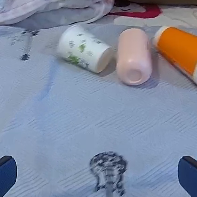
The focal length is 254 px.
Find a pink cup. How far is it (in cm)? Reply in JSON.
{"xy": [132, 56], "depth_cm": 41.2}
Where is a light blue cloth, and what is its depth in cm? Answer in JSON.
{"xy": [91, 120], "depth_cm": 38.4}
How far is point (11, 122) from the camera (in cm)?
36.8
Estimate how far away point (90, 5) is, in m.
0.566
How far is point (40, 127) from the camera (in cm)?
36.7
